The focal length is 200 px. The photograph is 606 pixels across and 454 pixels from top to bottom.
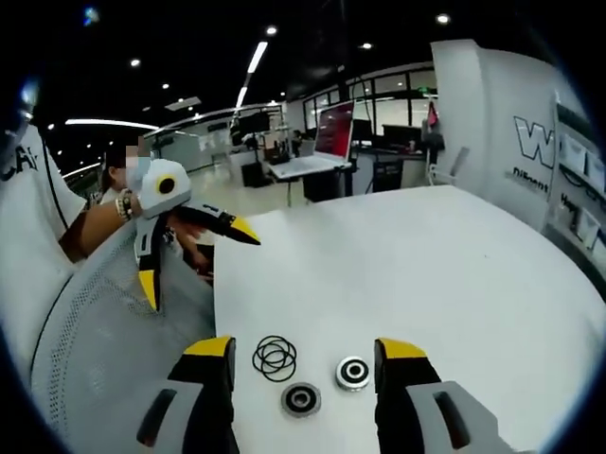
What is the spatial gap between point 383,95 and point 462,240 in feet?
11.027

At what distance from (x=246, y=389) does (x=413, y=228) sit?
1.628 ft

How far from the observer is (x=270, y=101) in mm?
3680

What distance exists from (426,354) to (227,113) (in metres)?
4.814

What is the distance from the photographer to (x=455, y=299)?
26.0cm

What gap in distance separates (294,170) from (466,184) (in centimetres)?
167.2

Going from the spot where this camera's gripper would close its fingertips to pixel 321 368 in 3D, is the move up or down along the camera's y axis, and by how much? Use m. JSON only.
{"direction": "down", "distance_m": 0.093}

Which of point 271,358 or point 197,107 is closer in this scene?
point 271,358

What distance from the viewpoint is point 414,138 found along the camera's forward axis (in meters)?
1.957

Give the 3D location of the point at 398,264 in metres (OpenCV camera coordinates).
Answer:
(0.179, 0.046, 0.356)

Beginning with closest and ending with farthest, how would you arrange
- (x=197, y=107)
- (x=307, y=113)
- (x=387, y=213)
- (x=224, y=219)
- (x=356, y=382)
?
(x=356, y=382) < (x=224, y=219) < (x=387, y=213) < (x=197, y=107) < (x=307, y=113)

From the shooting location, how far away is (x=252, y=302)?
1.007 ft

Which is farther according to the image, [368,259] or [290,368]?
[368,259]

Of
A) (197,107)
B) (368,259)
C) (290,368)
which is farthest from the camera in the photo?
(197,107)

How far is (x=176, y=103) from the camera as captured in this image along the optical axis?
2.653m

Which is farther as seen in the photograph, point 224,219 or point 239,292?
point 239,292

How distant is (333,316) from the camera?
274mm

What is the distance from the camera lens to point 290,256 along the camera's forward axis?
405mm

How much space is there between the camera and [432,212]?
1.779ft

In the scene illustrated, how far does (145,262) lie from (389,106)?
141.24 inches

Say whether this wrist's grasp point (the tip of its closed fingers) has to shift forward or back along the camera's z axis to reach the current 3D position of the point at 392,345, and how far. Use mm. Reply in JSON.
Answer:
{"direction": "back", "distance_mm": 38}

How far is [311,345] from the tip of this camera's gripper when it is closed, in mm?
134

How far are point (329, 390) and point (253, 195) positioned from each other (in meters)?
2.812

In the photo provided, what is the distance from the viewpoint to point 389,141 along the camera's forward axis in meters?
2.152

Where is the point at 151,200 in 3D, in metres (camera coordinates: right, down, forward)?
(-0.200, -0.053, 0.202)

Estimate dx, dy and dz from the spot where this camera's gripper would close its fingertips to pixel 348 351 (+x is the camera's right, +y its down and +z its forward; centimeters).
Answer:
(5.1, 7.9, 9.7)

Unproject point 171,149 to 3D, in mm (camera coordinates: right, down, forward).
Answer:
(-3096, -2106, 3549)
